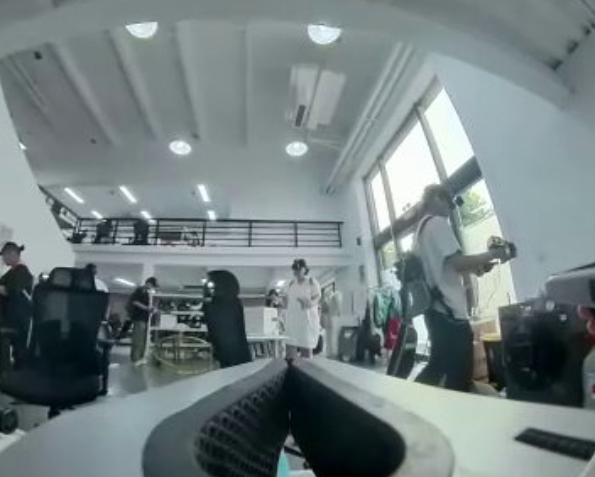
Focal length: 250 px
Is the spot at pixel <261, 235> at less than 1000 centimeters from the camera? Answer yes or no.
yes

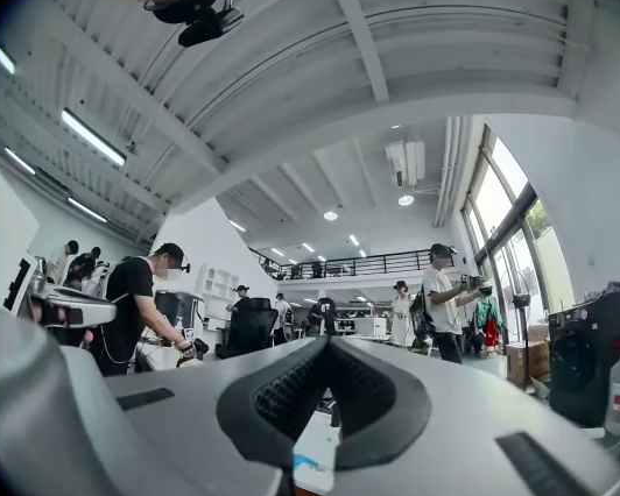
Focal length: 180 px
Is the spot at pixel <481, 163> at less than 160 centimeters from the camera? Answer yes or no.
no

